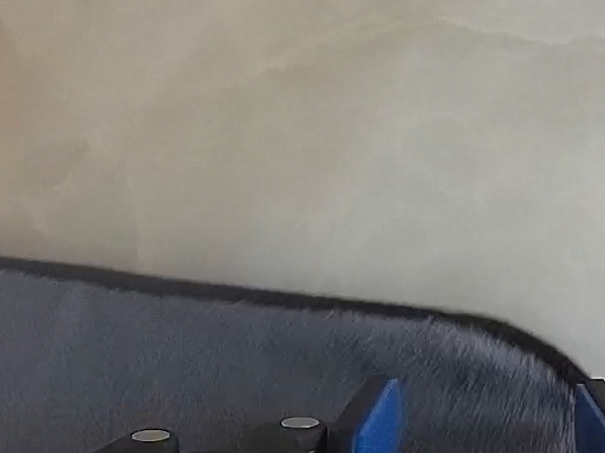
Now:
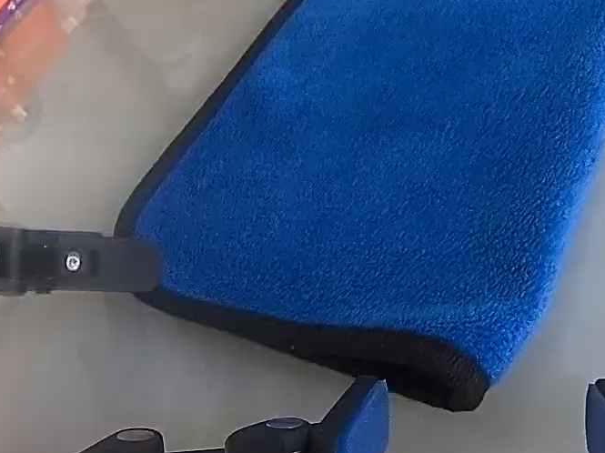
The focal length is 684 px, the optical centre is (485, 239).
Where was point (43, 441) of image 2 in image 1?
out of view
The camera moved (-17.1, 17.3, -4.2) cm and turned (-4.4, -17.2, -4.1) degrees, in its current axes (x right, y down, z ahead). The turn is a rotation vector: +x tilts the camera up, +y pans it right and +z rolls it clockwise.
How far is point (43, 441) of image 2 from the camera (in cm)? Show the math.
Match in image 1: out of view, so can't triangulate
Depth by eye ≈ 23.1 cm
